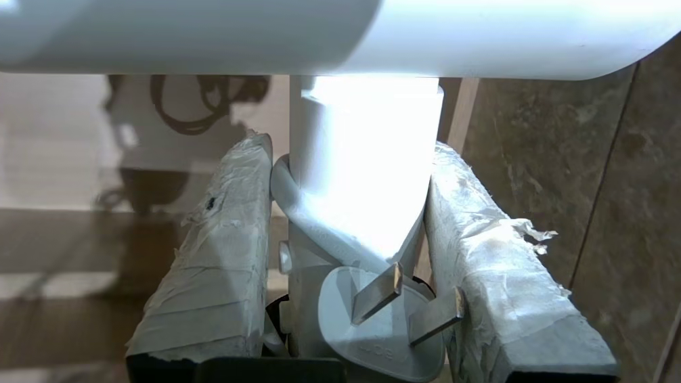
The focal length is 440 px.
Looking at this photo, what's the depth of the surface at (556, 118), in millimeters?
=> 411
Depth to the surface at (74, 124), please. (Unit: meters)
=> 0.337
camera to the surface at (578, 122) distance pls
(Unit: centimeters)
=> 39.2
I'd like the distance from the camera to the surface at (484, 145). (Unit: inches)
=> 19.3
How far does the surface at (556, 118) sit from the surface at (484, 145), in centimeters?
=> 9.1
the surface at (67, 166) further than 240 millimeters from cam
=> Yes.
